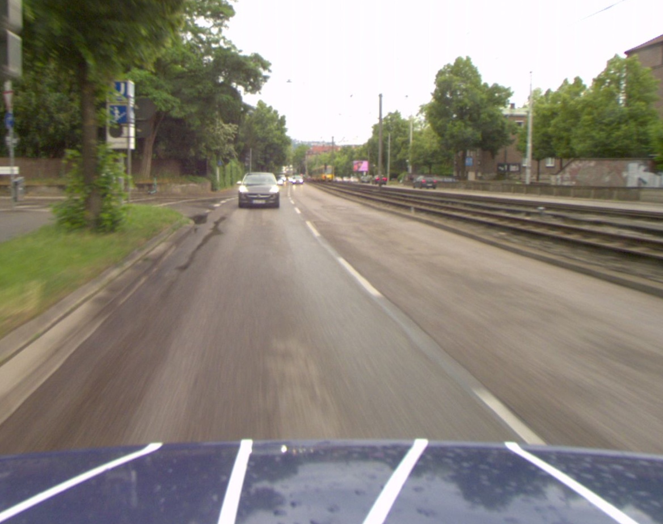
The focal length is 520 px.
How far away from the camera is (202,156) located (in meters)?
37.5

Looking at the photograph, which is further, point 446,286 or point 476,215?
point 476,215

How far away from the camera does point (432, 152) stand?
2980 inches

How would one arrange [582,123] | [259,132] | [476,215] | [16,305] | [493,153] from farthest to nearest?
[259,132] > [493,153] > [582,123] > [476,215] > [16,305]

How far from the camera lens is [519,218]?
59.4ft

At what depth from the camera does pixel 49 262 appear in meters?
7.52

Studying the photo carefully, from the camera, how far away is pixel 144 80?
26.3m

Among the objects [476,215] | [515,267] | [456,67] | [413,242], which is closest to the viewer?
[515,267]

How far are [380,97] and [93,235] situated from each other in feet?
105

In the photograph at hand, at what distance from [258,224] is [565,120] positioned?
4519cm

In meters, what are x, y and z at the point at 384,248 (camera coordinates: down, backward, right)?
(-0.34, -11.87, 1.05)

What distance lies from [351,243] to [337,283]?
4271mm

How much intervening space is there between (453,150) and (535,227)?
64012 mm

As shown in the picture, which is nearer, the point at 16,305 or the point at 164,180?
the point at 16,305

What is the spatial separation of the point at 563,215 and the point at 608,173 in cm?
2003

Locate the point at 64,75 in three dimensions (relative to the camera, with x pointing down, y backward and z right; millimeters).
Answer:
(-4116, -10330, -6029)

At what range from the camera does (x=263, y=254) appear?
34.9 feet

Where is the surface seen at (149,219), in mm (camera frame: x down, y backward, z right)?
(-1090, -13257, -4959)

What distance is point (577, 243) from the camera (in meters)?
12.6

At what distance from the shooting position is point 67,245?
360 inches

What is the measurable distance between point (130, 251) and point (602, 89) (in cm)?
5276

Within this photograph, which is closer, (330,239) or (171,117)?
(330,239)

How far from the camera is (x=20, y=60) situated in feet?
27.0
